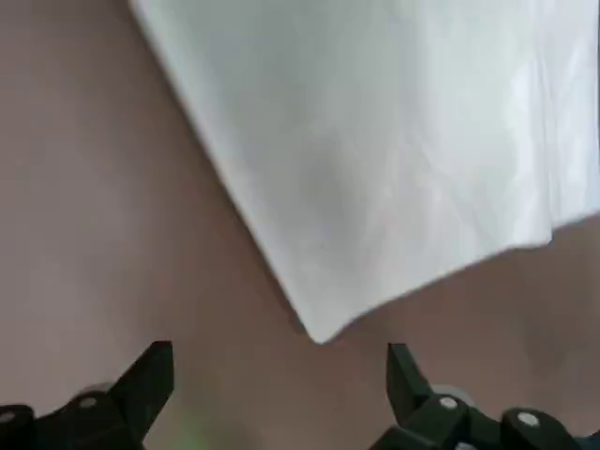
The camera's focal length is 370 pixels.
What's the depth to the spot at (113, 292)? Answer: 40.0 cm
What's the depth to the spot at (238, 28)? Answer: 30.4 cm
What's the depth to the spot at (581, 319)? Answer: 54.2 cm
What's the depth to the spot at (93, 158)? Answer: 34.1 cm
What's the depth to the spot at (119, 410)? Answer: 10.3 cm
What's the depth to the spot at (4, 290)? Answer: 37.9 cm
